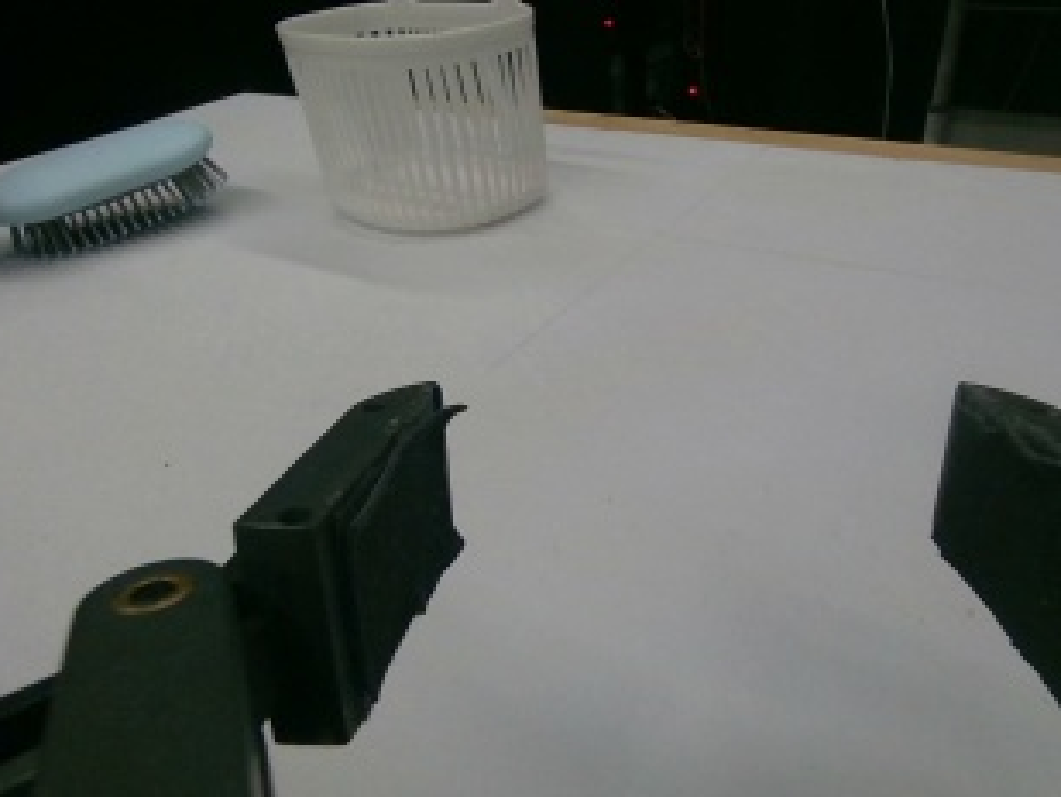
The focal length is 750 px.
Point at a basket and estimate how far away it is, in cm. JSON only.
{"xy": [413, 73], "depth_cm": 32.8}
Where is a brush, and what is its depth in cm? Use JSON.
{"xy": [101, 190], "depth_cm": 38.3}
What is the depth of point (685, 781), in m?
0.15
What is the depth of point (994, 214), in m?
0.36
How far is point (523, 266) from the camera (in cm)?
34.6
